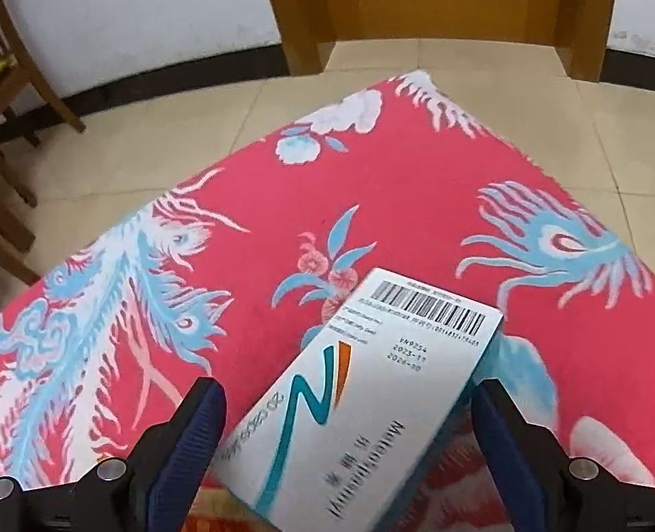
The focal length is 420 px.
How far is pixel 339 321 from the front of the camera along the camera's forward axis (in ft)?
0.425

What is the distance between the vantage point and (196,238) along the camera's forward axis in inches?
7.90

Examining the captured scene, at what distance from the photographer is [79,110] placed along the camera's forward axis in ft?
4.901

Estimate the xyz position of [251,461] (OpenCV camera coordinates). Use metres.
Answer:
(-0.021, 0.053, 0.104)

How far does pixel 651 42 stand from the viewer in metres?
0.837

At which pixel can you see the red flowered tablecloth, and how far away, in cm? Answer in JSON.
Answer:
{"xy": [347, 203], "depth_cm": 19.3}

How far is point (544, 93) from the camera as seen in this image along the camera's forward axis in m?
1.021

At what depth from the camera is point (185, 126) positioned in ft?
4.144

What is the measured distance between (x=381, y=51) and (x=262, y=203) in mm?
1284

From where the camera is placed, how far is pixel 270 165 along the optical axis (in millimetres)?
219

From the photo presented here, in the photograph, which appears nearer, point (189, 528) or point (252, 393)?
point (189, 528)

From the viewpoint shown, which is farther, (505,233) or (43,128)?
(43,128)

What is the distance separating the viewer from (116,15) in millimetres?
1115

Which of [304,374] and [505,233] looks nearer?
[304,374]

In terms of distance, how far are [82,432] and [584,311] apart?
21.8cm

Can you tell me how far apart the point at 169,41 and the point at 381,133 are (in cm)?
134.3

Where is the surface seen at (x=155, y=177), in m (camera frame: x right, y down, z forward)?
(-0.515, -0.263, 1.157)

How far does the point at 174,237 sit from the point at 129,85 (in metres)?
1.522
